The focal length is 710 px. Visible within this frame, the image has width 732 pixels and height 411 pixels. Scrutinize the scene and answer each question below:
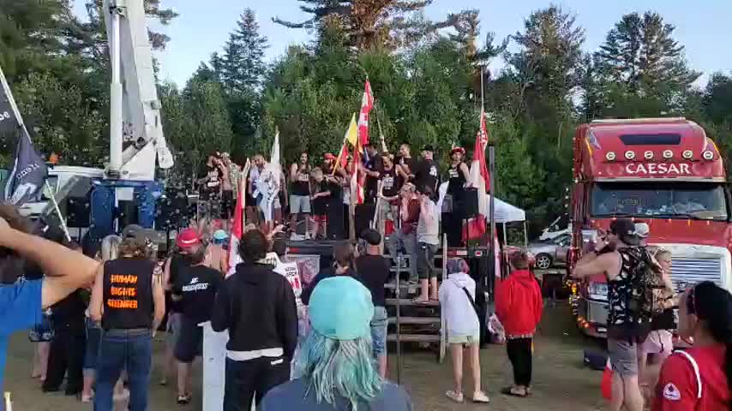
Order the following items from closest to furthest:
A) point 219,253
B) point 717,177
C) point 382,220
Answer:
point 219,253 < point 717,177 < point 382,220

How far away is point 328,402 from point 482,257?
9890 millimetres

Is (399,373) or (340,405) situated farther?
(399,373)

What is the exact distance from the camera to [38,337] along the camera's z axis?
361 inches

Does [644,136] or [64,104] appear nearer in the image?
[644,136]

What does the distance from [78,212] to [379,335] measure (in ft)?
27.1

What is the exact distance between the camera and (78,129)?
32.8 m

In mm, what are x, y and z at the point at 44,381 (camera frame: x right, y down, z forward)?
(-4067, 2226, 8930)

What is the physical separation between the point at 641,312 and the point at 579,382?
3.68m

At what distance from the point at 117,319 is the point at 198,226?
33.0 feet

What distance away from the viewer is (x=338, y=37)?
37656 mm

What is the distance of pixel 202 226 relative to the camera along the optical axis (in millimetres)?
15938

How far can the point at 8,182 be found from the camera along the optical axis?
40.7 ft

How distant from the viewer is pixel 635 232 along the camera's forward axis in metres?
6.57

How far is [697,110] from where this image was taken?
43.1m

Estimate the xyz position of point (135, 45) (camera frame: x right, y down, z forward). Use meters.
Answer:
(-5.28, -3.66, 16.16)

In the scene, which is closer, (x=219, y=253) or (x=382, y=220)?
(x=219, y=253)

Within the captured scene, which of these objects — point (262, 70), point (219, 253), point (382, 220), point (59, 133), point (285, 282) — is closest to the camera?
point (285, 282)

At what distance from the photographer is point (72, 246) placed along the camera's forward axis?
8.21m

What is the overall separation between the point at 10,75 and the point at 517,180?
25.0 m

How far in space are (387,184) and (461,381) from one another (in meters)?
5.84

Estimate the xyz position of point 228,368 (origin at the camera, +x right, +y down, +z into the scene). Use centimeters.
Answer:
(-108, 128, 554)

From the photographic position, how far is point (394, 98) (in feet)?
111
